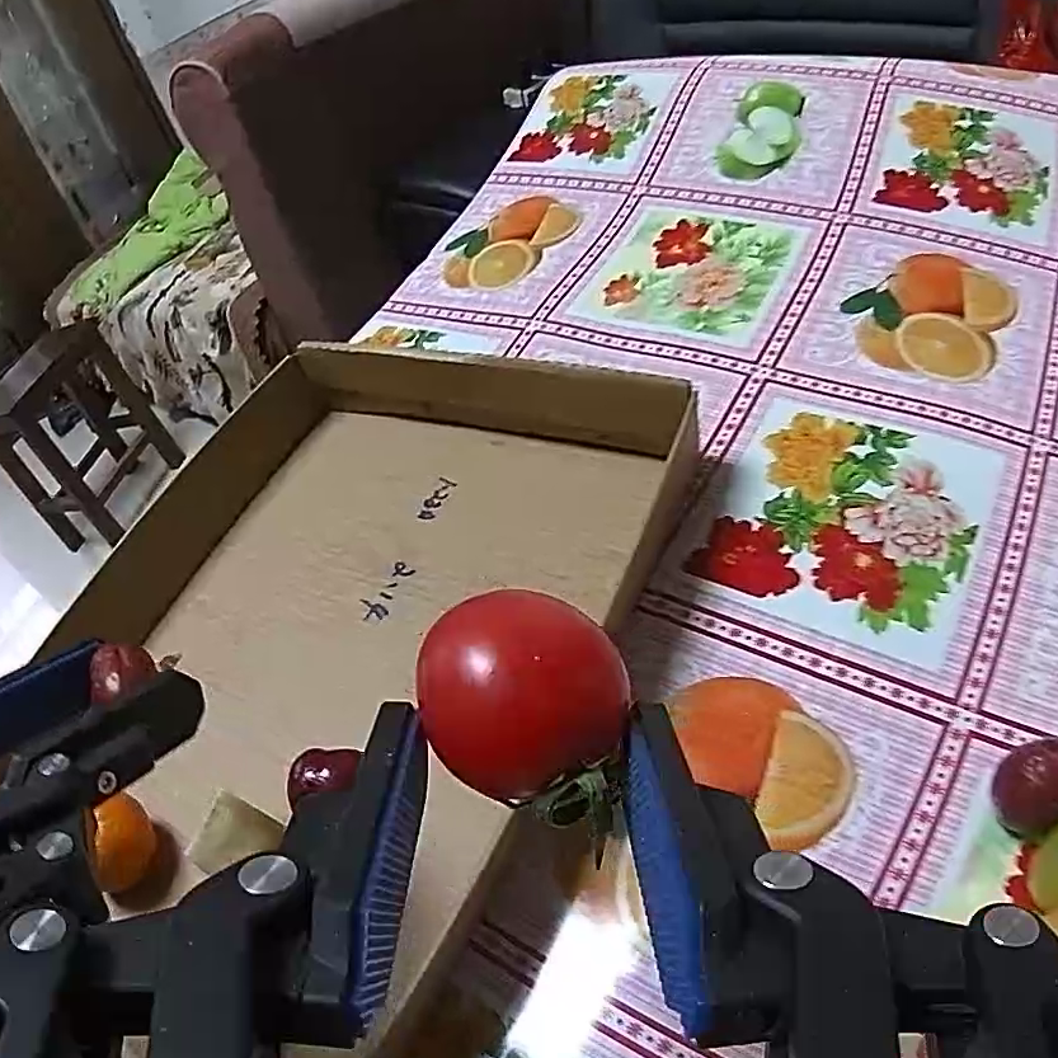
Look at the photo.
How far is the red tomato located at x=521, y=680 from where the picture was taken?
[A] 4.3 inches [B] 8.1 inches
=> A
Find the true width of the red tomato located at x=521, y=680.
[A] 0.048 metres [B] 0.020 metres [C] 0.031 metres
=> C
